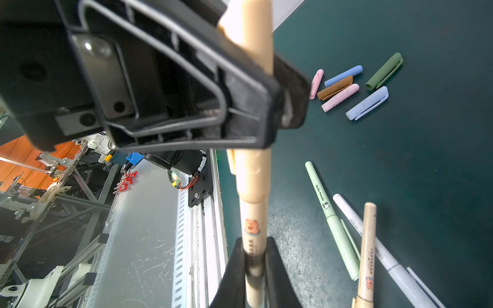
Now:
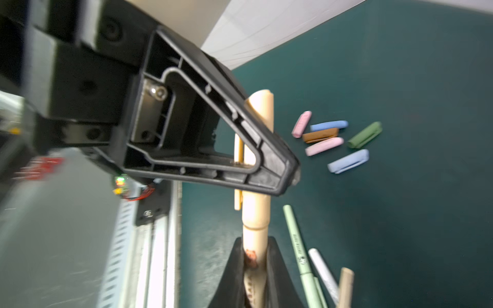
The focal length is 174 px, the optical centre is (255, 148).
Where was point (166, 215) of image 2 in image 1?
[210, 194]
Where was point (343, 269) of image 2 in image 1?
[366, 204]
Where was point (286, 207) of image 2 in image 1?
[307, 163]
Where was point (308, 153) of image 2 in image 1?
[324, 109]
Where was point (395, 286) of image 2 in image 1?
[430, 213]
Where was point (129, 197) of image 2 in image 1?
[183, 186]
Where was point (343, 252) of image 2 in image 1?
[368, 192]
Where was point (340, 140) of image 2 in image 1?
[357, 85]
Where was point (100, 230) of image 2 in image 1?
[168, 215]
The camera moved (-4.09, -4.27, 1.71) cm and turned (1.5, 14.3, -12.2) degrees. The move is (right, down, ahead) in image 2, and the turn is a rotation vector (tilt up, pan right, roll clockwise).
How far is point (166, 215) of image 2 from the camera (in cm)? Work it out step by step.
In image 1: (210, 194)
Lens distortion: small
Without the rotation = (210, 194) rotated by (-1.5, -14.3, 12.2) degrees = (148, 188)
Parallax in y = 188 - 215 = -27 px
Pixels from centre = 188 - 148 = 40 px
Depth = (focal length * move down - pixels from centre * move ahead) / parallax = (174 * (-4.27) - 40 * 1.71) / (-27) = (-742.98 - 68.4) / (-27) = -811.38 / (-27) = 30.1 cm
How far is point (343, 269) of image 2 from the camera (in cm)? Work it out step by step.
In image 1: (366, 204)
Lens distortion: small, but non-square pixels can throw off triangulation
Depth ≈ 18.3 cm
